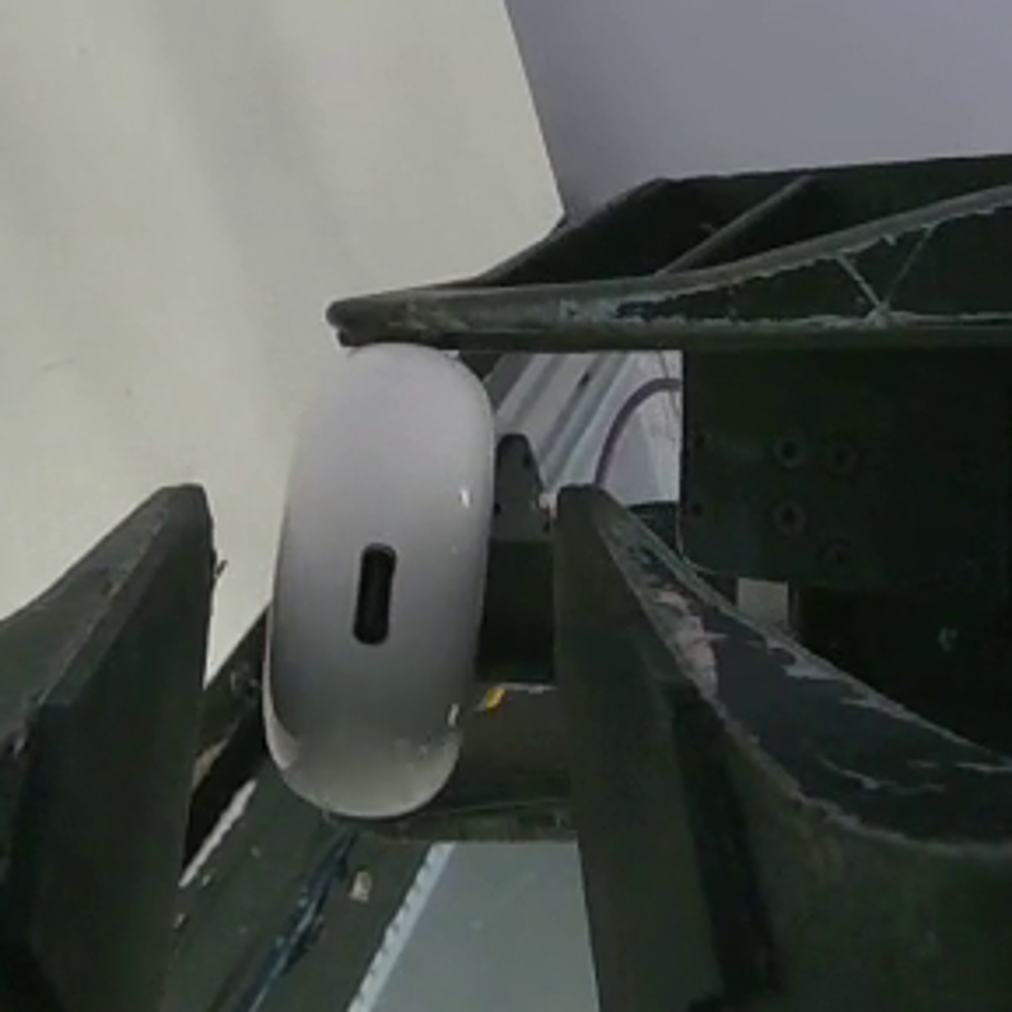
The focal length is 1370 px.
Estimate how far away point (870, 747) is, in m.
0.076
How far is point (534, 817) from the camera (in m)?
0.153
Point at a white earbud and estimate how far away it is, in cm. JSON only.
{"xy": [386, 520], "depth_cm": 12.7}
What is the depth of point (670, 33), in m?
0.766
